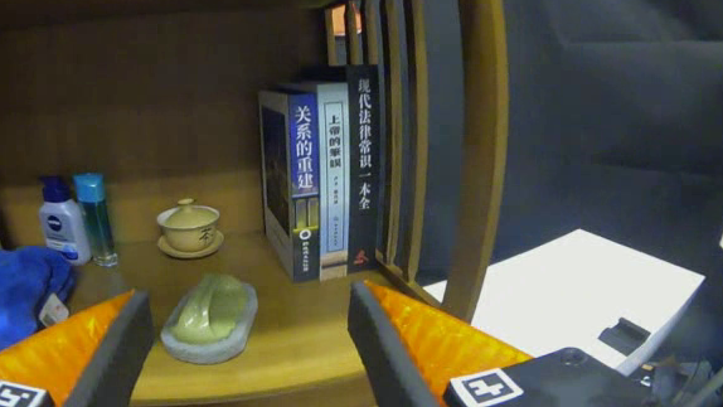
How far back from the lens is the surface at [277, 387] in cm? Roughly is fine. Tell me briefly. The surface at [277, 387] sits about 31 centimeters away.
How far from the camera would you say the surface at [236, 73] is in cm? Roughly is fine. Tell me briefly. Depth: 53 centimeters.
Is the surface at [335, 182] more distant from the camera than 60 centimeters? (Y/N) N
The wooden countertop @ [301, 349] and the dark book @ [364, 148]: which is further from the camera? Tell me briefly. I think the dark book.
